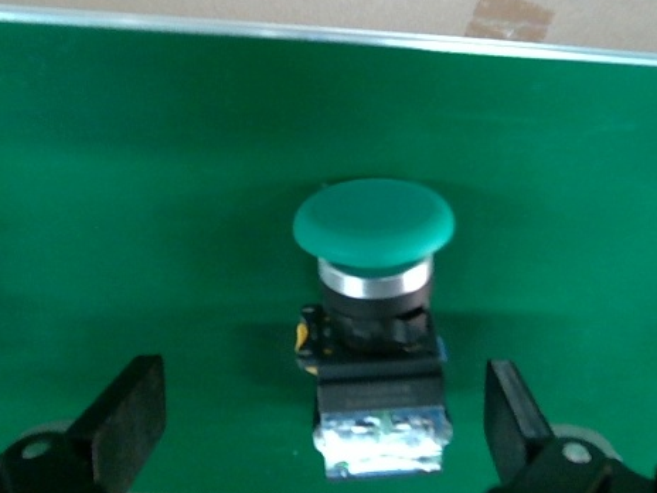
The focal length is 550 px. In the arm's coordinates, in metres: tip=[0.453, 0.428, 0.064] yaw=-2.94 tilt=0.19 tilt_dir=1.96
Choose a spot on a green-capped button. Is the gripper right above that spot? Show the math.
Green-capped button: pixel (371, 329)
Going straight down, the gripper lands at: (329, 373)
Error right in the picture ≈ 0.012 m
Error up in the picture ≈ 0.025 m
Picture right, in the arm's axes = (cos(yaw), sin(yaw)) = (cos(-2.94), sin(-2.94)) = (-0.980, -0.200)
Picture up, in the arm's axes = (-sin(yaw), cos(yaw)) = (0.200, -0.980)
Move = error right × picture right + error up × picture up = 0.012 × (-0.980, -0.200) + 0.025 × (0.200, -0.980) = (-0.007, -0.027) m
Goal = tip + move = (0.453, 0.428) + (-0.007, -0.027) = (0.446, 0.401) m
Length of the move = √((-0.007)² + (-0.027)²) = 0.028 m
Lined up (within 0.02 m)? 0.028 ≥ 0.02, so no
